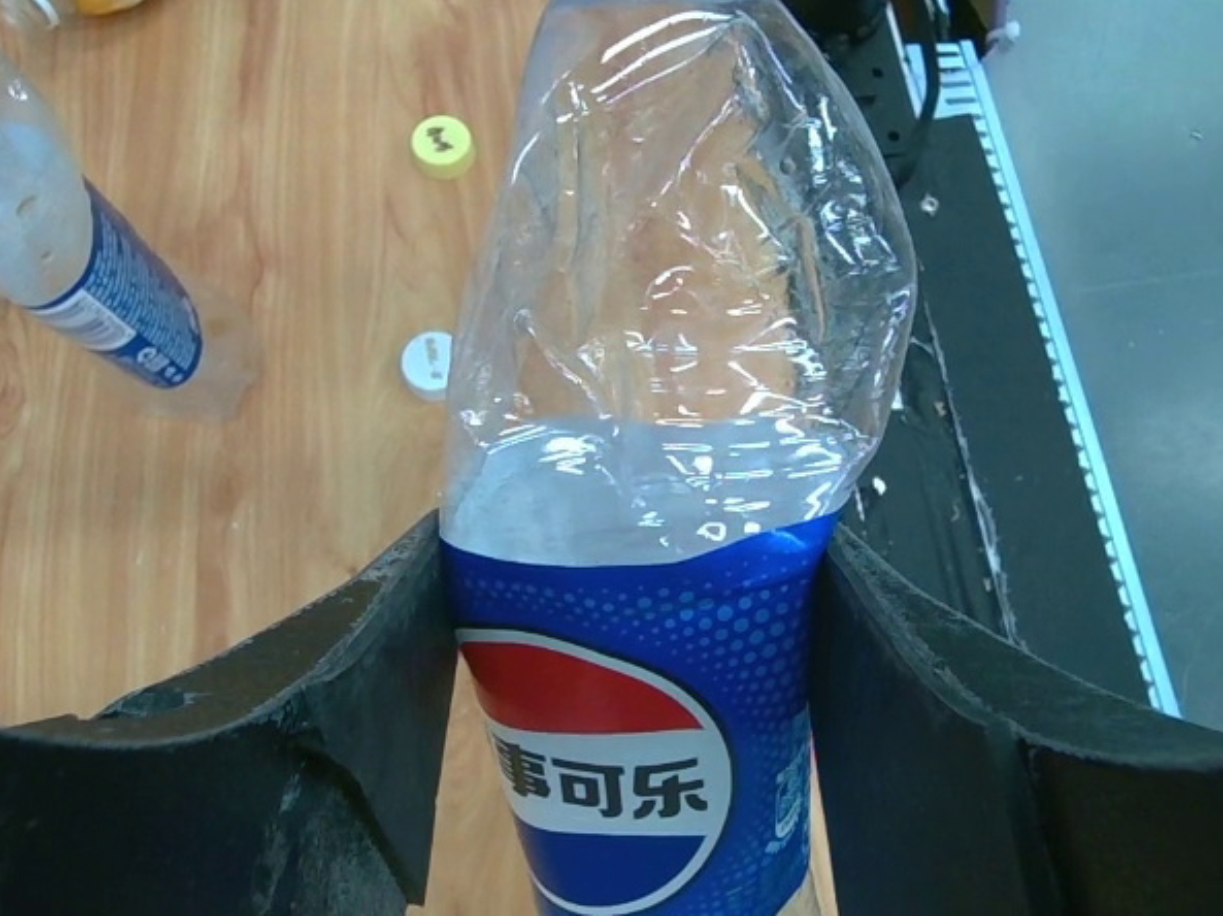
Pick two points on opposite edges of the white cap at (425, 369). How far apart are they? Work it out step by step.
Physical size ≈ 3.1 cm
Opposite edges: (425, 333), (425, 399)
Apparent size = 399 - 333 = 66 px
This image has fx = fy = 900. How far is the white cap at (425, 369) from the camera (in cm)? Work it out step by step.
Depth = focal length × physical size / apparent size = 900 × 3.1 / 66 = 42.3 cm
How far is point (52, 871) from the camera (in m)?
0.045
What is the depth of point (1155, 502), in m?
0.408
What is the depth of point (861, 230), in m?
0.119
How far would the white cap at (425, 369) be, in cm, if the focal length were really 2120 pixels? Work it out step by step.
Depth = focal length × physical size / apparent size = 2120 × 3.1 / 66 = 99.6 cm
